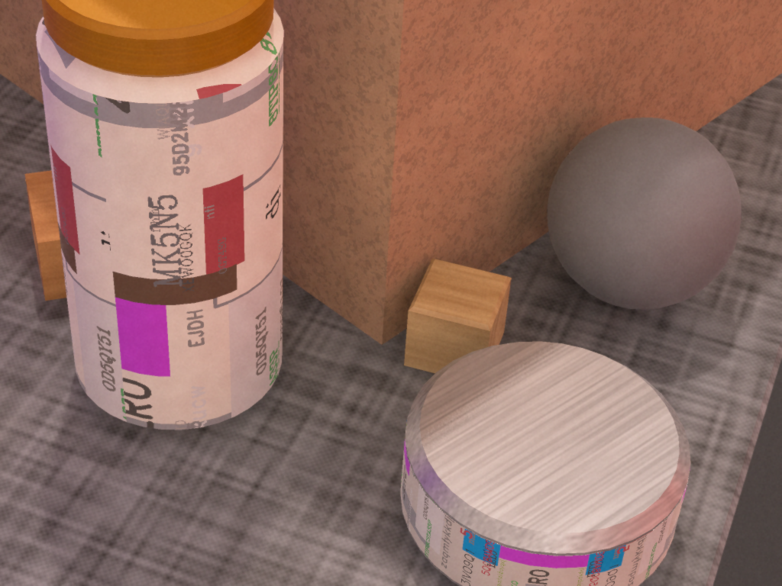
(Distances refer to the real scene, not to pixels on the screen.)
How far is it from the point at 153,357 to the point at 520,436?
11.3 cm

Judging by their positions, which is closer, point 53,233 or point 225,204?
point 225,204

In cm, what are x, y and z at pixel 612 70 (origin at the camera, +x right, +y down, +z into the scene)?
(7.9, -8.0, 56.3)

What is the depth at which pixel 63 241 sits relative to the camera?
18.53 inches

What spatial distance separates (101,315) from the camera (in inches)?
18.59

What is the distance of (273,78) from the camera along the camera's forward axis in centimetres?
43.5

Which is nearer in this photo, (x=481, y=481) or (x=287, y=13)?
(x=481, y=481)

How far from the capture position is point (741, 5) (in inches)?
24.17

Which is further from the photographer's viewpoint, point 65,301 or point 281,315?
point 65,301

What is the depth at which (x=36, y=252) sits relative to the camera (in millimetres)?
567

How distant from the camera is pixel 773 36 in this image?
0.652 metres

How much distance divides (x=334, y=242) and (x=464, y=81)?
75mm

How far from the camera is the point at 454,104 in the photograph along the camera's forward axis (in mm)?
497

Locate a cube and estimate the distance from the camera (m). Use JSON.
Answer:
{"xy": [454, 314], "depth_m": 0.512}

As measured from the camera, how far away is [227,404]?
49.8 centimetres

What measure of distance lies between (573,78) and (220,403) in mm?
167

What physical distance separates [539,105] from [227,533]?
0.592ft

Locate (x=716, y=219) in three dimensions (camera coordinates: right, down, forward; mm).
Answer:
(108, -24, 521)
